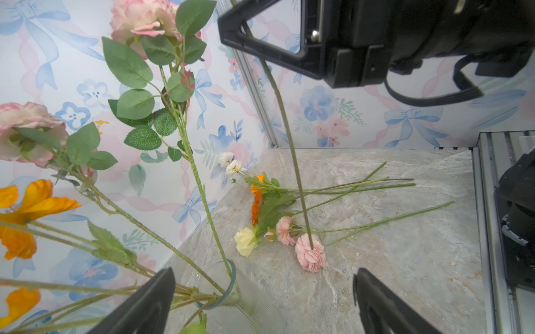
**Project the fingertip-to-thick green stem located at [385, 220] vector onto the approach axis: how long is it?
a. 27 cm
b. 110 cm
c. 220 cm
d. 55 cm**
a

**gripper-frame offset to the vase located at [244, 312]?
a. right 3 cm, down 22 cm, forward 10 cm
b. right 3 cm, up 22 cm, forward 10 cm
c. left 3 cm, up 22 cm, forward 10 cm
d. left 3 cm, down 22 cm, forward 10 cm**
d

**fingertips to the pink bloom located at [311, 259], forward component along the approach axis only?
a. 47 cm
b. 32 cm
c. 21 cm
d. 69 cm**
c

**left shift needed to align gripper with the thick green stem located at [385, 220]?
a. Yes
b. No**
b

